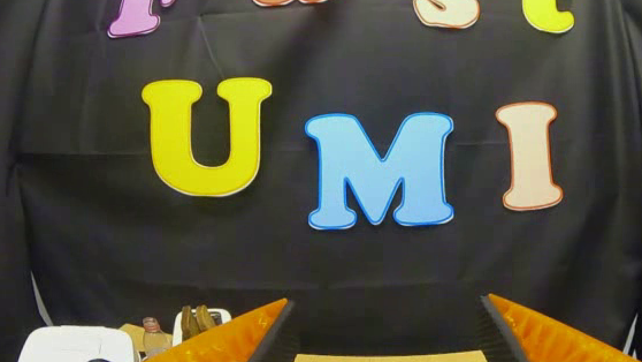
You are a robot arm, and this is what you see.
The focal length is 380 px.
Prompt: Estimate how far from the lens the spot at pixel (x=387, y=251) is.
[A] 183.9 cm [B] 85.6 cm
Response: B

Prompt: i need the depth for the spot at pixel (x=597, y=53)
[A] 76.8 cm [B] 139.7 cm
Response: A

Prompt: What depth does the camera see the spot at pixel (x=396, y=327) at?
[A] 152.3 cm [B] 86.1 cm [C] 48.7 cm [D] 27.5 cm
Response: B

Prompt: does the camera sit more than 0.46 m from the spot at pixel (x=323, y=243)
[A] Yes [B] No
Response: A

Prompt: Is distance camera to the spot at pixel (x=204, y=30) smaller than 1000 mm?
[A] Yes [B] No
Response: A

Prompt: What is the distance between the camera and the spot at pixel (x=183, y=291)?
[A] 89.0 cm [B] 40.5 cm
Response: A

